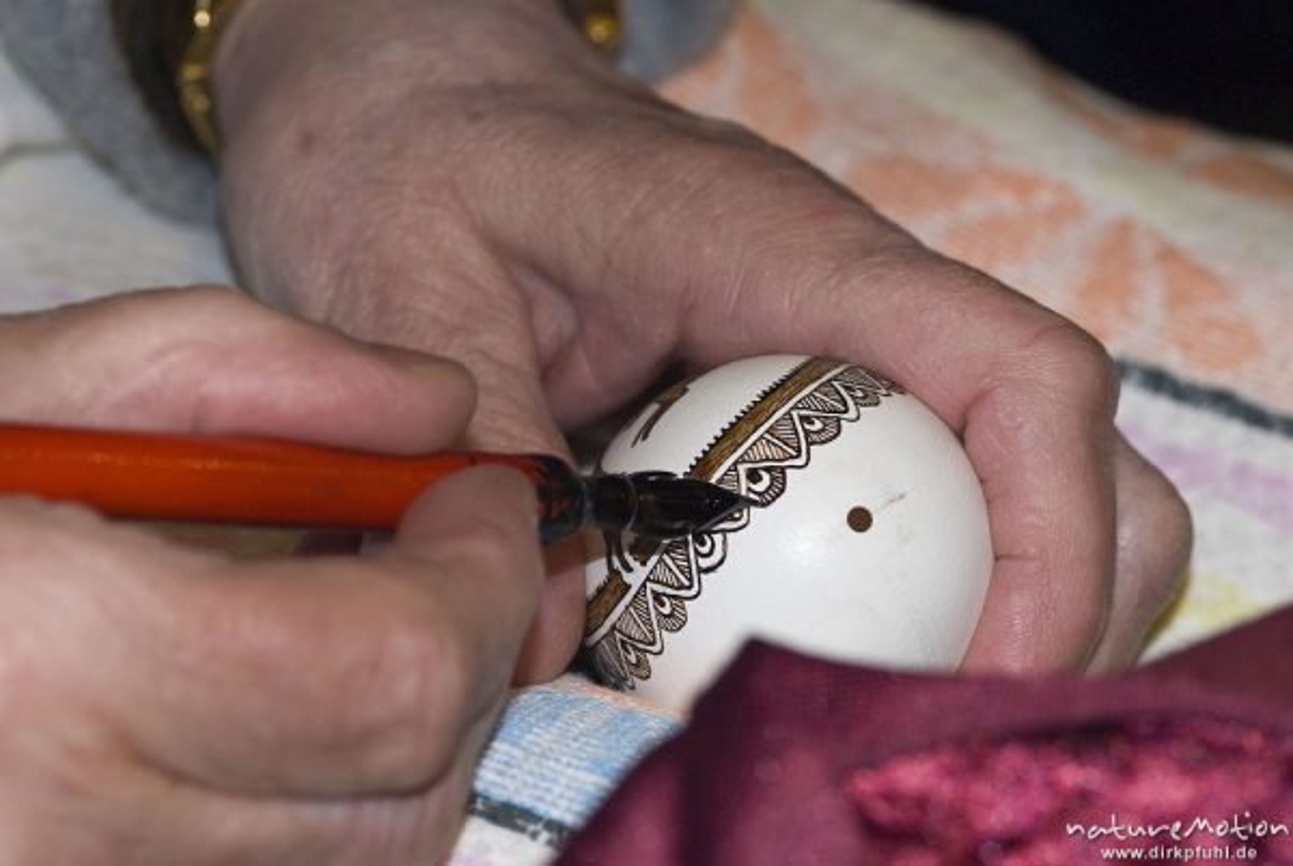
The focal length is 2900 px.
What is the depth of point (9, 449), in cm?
27.8
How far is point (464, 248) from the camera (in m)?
0.38
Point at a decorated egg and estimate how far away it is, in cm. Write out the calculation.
Pixel: (800, 537)
Endpoints: (589, 589), (977, 481)
Apparent span = sqrt((977 - 589)^2 + (589 - 481)^2) = 403 px
True span: about 4.7 cm
Depth = focal length * true span / apparent span = 2900 * 4.7 / 403 = 33.8 cm
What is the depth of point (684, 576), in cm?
33.6
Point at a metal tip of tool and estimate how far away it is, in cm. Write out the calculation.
Pixel: (662, 505)
Endpoints: (593, 505), (757, 505)
Apparent span = 757 - 593 = 164 px
True span: about 1.9 cm
Depth = focal length * true span / apparent span = 2900 * 1.9 / 164 = 33.6 cm
